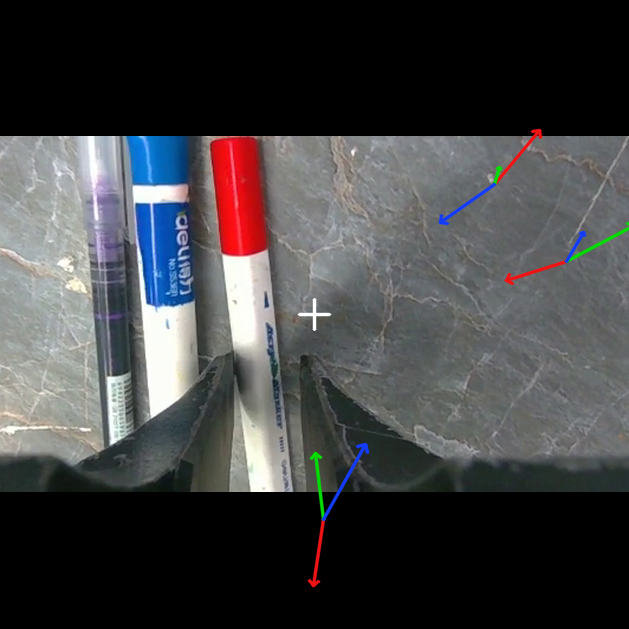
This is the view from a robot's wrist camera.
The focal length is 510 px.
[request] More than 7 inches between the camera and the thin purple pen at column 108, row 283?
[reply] no
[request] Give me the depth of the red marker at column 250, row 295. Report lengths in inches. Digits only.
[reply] 5.5
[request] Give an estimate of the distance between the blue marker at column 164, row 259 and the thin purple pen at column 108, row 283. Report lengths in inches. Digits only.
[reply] 0.9
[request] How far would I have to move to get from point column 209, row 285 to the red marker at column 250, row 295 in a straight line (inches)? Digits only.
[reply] 0.7
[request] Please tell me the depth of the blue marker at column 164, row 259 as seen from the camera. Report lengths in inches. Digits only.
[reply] 5.2
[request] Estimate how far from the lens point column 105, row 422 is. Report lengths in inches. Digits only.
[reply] 6.0
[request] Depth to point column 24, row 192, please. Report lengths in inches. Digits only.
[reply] 5.6
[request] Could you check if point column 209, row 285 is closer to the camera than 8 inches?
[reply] yes
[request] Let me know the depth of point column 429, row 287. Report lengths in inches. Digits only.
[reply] 5.7
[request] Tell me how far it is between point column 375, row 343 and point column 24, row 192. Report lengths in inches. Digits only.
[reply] 4.4
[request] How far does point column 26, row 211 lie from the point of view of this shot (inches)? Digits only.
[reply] 5.7
